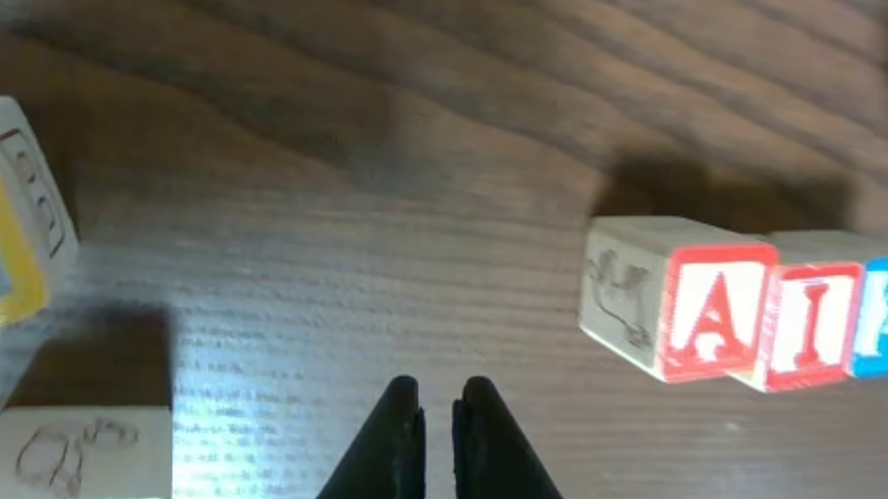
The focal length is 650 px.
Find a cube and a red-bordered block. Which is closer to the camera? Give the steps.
Cube: pixel (70, 474), depth ≈ 10.1 cm
Red-bordered block: pixel (718, 274), depth ≈ 13.5 cm
Comparison: 10.1 < 13.5
Answer: cube
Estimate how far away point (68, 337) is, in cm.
11.8
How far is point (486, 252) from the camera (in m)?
0.148
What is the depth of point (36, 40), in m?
0.109
